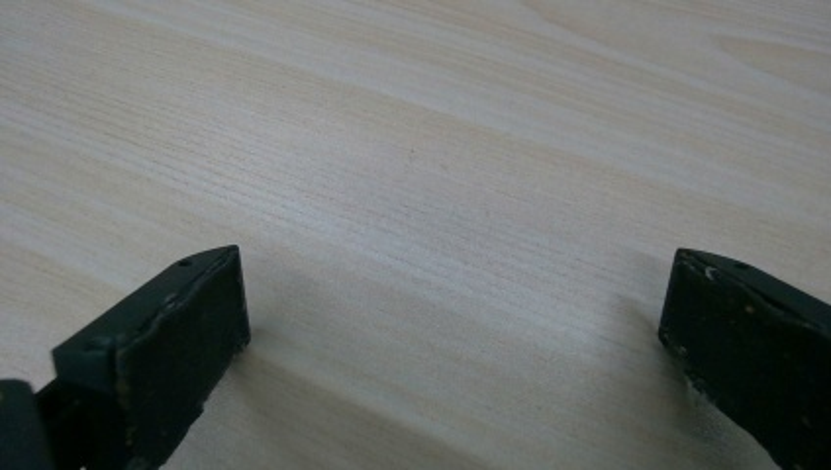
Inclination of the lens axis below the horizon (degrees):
64 deg
